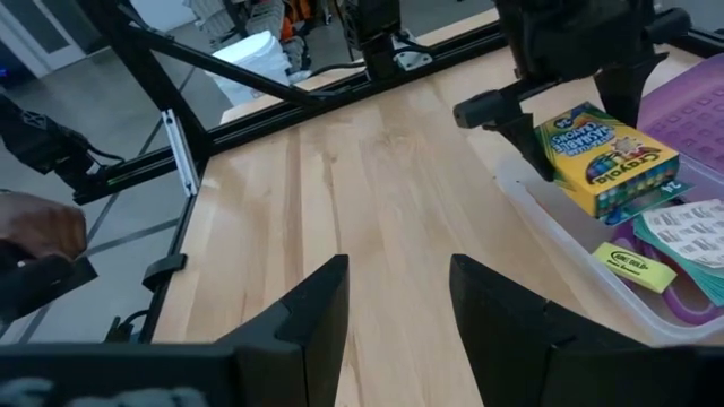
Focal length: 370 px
Question: Suppose the robot wants the yellow block located at (631, 266) dead centre in its view. Should it rotate the camera left or right?
Answer: Right

Question: Would turning the camera to the right make the yellow block located at (631, 266) drift toward the edge of the frame?
Answer: No

Question: Which of the yellow block located at (631, 266) or the teal-edged packet located at (672, 188) leaves more empty space between itself and the bottom of the image?
Answer: The teal-edged packet

